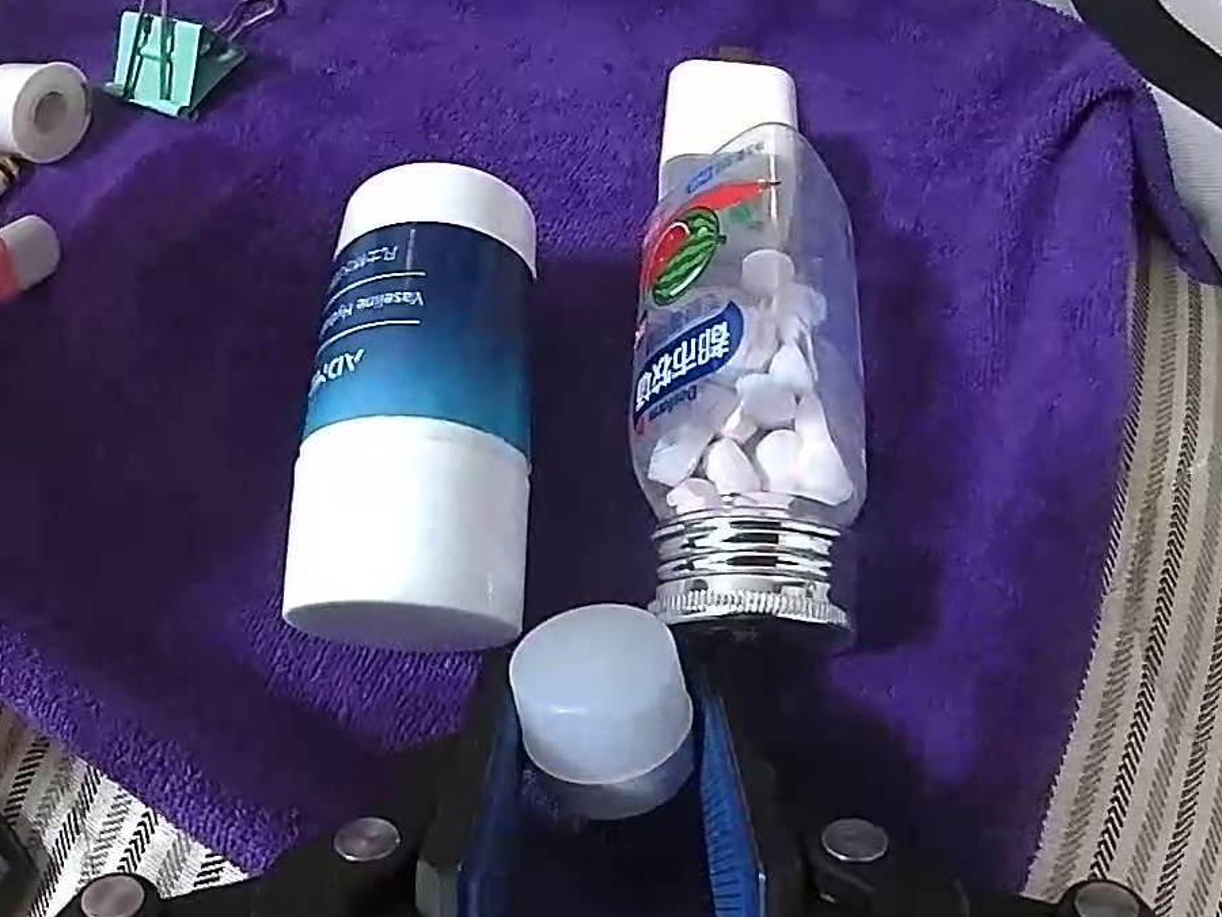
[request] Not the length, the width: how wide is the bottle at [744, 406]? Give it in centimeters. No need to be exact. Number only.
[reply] 3
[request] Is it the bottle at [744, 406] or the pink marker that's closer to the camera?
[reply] bottle
